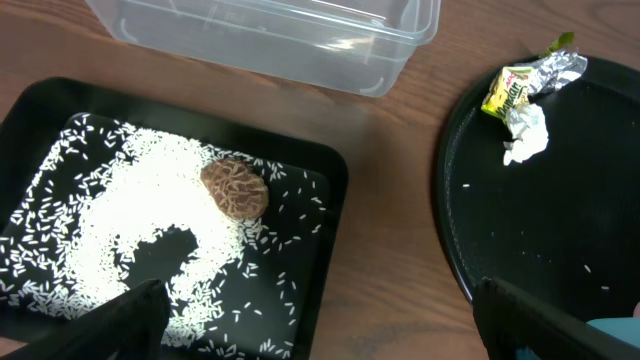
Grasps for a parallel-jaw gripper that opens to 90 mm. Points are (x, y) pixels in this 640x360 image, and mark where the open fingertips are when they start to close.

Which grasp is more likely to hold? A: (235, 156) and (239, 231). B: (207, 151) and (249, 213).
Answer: A

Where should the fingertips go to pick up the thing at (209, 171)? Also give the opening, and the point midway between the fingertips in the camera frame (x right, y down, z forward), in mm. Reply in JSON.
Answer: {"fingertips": [[204, 211], [268, 172]], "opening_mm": 64, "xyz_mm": [-74, 10, 283]}

